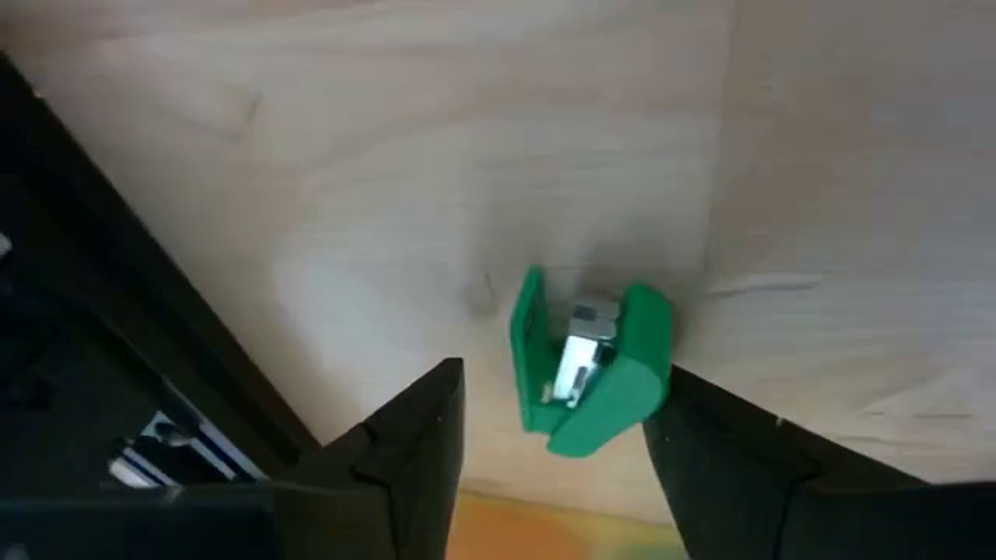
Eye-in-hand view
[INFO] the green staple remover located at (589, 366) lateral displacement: 0.5 cm right.
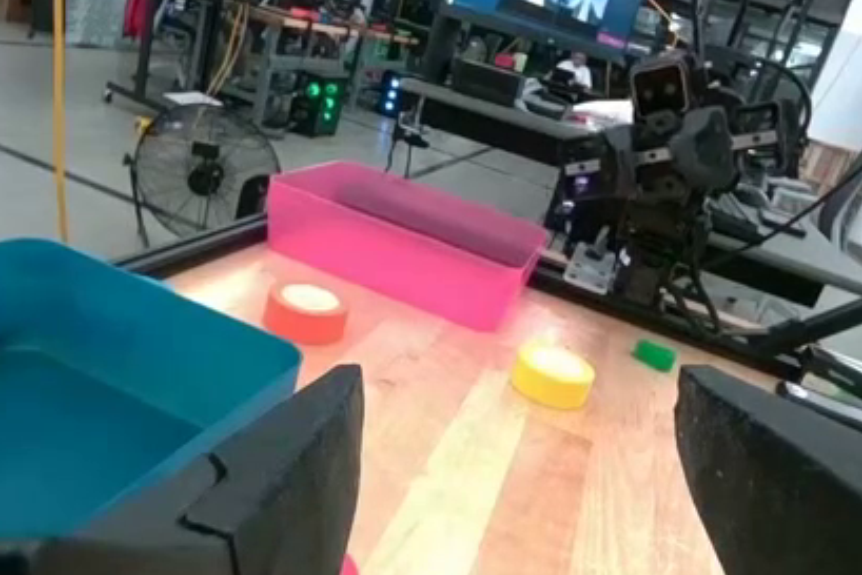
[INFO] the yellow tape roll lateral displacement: 6.7 cm right.
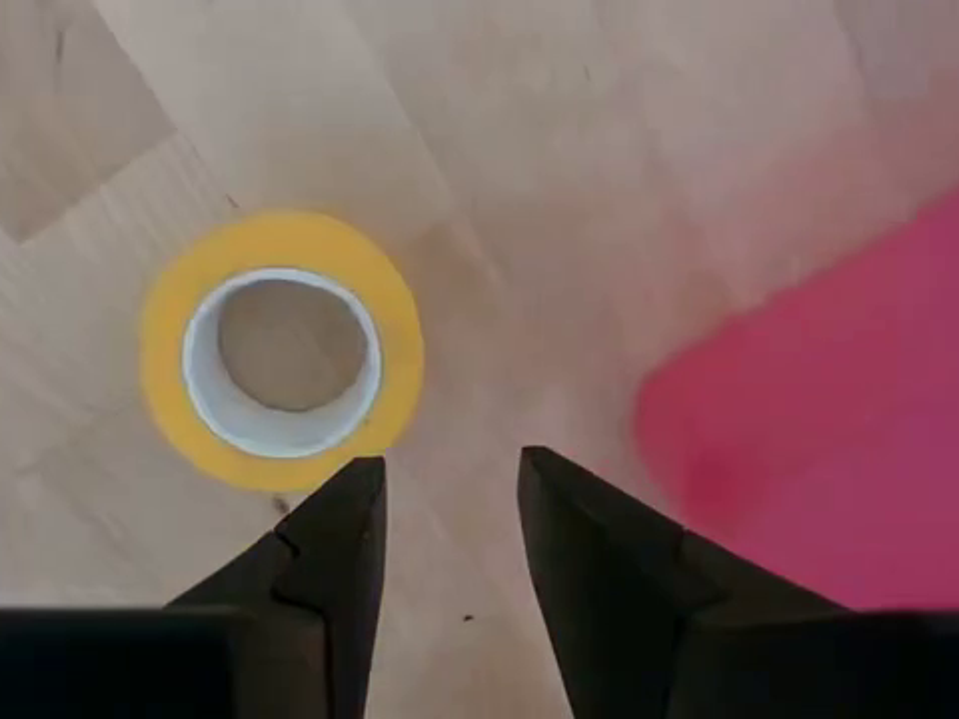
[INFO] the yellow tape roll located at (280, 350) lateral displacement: 3.7 cm left.
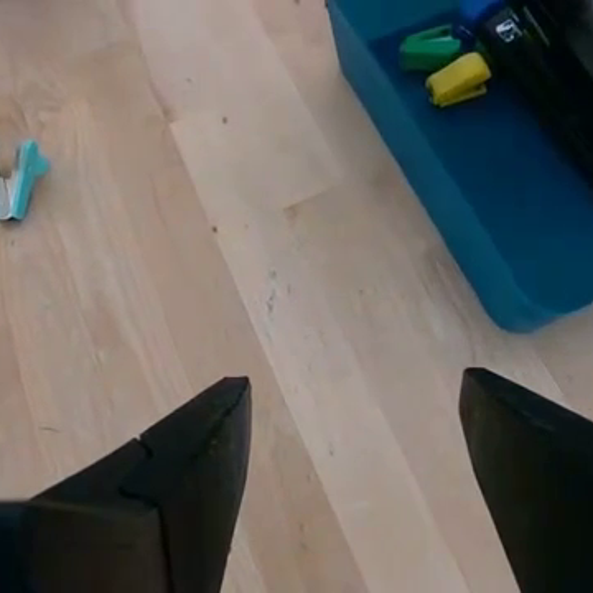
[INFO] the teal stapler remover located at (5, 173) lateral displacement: 21.2 cm left.
